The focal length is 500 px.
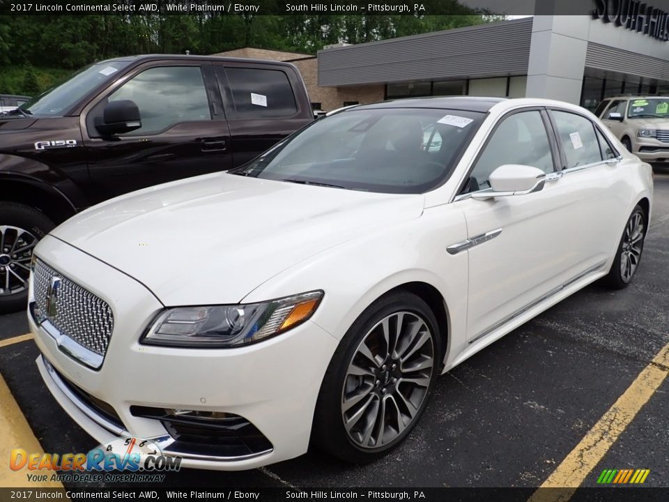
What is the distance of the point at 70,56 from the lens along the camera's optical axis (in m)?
46.4

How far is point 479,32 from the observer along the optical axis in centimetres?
1866

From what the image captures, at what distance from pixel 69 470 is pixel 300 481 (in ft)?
3.30

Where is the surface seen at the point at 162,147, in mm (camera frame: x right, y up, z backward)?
(-1446, 871, -4180)

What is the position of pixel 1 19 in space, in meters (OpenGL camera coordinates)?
(-26.66, 18.51, -39.78)

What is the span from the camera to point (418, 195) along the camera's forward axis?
244 cm

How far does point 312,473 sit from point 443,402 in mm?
896

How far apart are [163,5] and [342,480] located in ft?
188

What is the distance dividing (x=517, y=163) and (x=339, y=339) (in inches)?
71.8

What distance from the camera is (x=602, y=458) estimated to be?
228 cm

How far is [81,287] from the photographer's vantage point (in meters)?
1.94

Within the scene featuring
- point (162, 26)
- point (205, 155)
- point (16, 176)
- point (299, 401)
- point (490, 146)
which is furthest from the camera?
point (162, 26)

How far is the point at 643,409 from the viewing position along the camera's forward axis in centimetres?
266

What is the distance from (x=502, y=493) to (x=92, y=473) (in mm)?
1749

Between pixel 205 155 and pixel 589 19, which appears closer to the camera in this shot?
pixel 205 155

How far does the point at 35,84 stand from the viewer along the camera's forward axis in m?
37.9

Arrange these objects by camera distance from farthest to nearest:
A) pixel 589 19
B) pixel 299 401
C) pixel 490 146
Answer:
pixel 589 19 > pixel 490 146 > pixel 299 401

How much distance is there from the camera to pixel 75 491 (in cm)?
205

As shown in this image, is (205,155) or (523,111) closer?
(523,111)

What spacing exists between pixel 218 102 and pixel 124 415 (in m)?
3.49

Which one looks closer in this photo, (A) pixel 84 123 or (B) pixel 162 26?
(A) pixel 84 123

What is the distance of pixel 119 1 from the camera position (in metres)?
44.6

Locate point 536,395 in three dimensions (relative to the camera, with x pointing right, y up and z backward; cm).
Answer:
(113, -81, -278)
